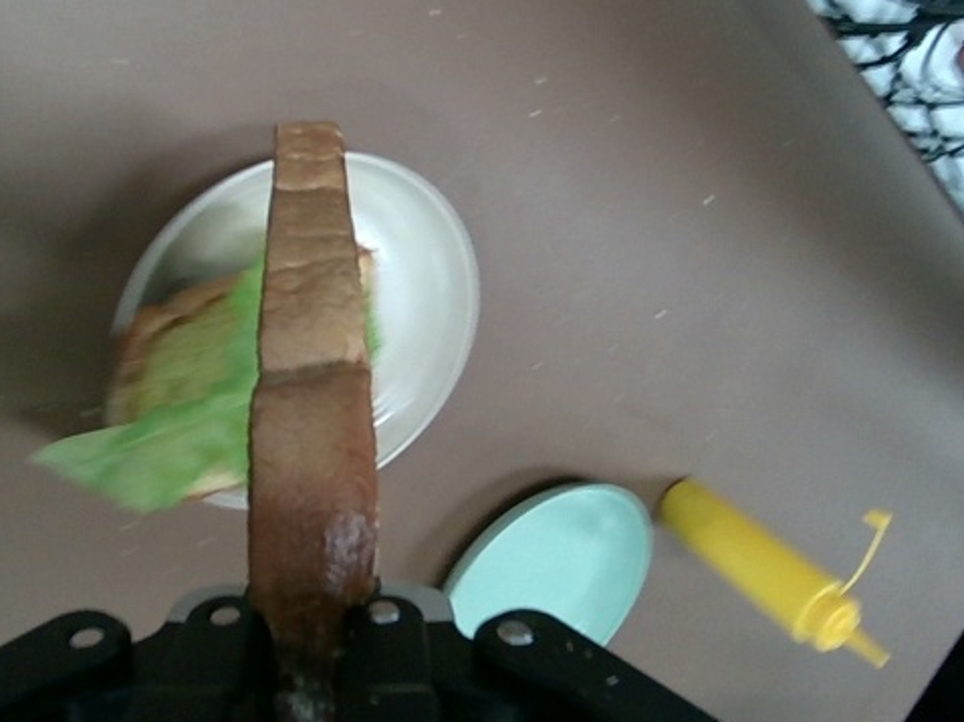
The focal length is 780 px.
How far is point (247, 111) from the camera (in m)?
0.375
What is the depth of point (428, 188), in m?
0.418
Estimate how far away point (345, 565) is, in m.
0.116
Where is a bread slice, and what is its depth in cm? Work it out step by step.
Pixel: (313, 480)
Endpoints: (251, 428), (372, 428)
Size in the image = 372 − 251 = 121 px
Physical size ≈ 1.9 cm
Depth = focal length × physical size / size in the image = 780 × 1.9 / 121 = 12.2 cm
